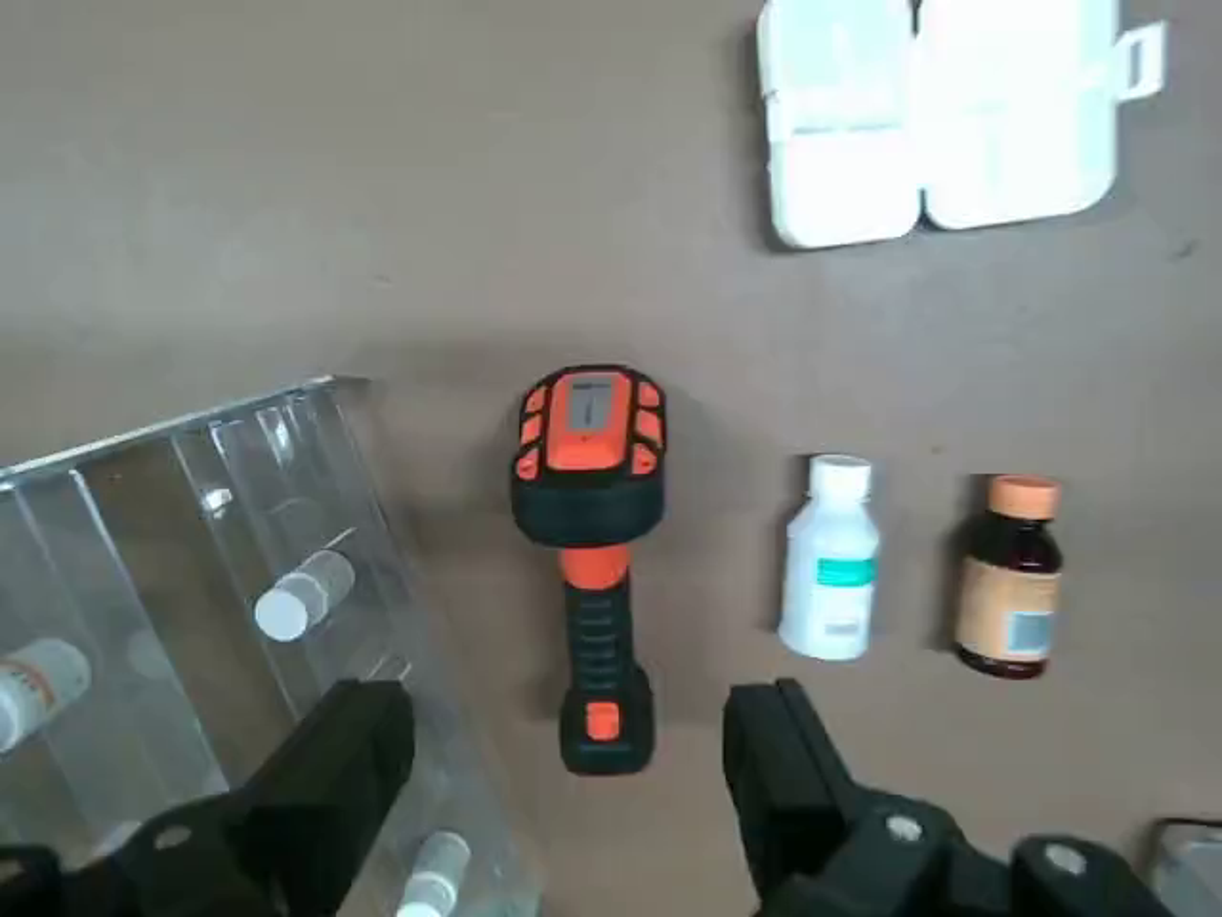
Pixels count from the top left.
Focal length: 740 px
Suppose the image is mirrored across its vertical midline. Is the white bottle @ x=831, y=558 then left or right of centre?
[A] left
[B] right
A
If an outpainting tool extended the scene outward past the barcode scanner, away from the brown bottle @ x=1005, y=579, which border would grow, right or left?
[A] right
[B] left
B
If every pixel's x is replaced by image width minus x, does the white bottle @ x=831, y=558 then sit to the left or right of the barcode scanner?
[A] left
[B] right
A
